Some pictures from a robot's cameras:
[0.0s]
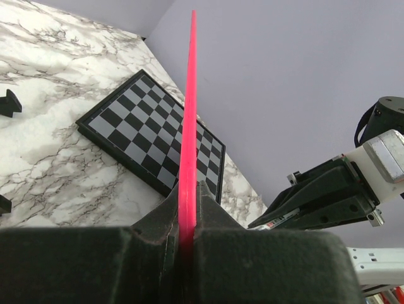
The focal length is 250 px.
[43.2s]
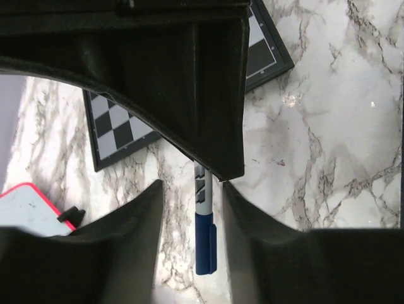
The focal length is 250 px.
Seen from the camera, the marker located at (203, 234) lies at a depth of 143 mm.
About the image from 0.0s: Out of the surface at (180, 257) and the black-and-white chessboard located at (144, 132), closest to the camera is the surface at (180, 257).
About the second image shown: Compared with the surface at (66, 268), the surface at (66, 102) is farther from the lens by 435 mm.
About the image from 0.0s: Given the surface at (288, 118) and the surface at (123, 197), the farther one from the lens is the surface at (288, 118).
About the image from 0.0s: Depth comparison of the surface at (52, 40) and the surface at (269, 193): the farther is the surface at (269, 193).
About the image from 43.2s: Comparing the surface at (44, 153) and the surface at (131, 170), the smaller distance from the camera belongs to the surface at (131, 170).
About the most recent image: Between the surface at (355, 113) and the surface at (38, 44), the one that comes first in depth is the surface at (38, 44).
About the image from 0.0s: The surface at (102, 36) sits 637 mm from the camera.
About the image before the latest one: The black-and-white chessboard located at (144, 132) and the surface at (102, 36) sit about 334 mm from each other.
